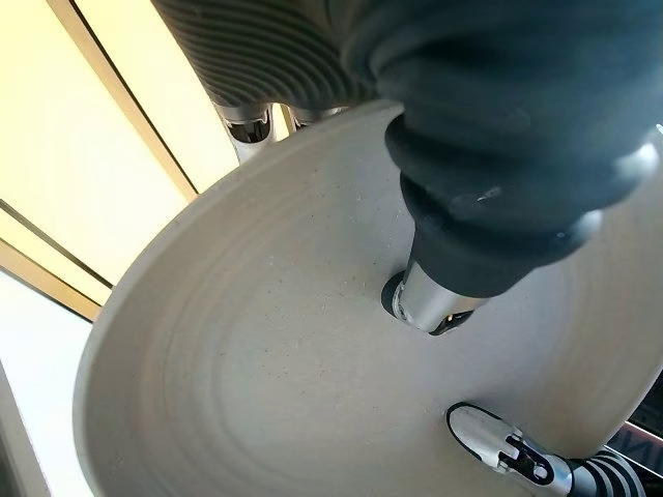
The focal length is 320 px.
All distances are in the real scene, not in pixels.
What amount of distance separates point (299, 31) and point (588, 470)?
0.216m

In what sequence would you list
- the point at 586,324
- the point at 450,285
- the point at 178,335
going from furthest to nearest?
the point at 586,324, the point at 178,335, the point at 450,285

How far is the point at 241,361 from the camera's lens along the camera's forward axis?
126 mm

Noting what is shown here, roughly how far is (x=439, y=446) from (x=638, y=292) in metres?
0.116

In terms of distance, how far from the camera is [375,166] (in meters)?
0.095

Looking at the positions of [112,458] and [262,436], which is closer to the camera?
[112,458]

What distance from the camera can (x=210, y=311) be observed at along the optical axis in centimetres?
11.0

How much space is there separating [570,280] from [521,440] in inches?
3.28

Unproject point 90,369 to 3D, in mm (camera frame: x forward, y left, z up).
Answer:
(87, 68, -27)

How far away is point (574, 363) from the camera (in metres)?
0.164

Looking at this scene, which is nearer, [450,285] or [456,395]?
[450,285]

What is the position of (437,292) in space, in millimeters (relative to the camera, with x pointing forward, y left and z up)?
(83, -25, -6)

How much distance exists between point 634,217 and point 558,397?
97mm

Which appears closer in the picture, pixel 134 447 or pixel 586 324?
pixel 134 447

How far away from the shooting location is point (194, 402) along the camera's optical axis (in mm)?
125

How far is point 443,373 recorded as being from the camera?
0.153 m

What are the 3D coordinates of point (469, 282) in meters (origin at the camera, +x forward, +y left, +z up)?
(0.068, -0.027, -0.003)

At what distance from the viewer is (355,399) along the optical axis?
150 millimetres

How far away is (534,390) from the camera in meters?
0.166

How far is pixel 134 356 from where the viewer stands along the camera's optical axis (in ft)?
0.324

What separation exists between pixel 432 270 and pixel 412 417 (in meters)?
0.113

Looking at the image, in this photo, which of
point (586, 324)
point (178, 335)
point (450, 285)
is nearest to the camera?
point (450, 285)

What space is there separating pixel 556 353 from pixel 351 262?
0.119 m
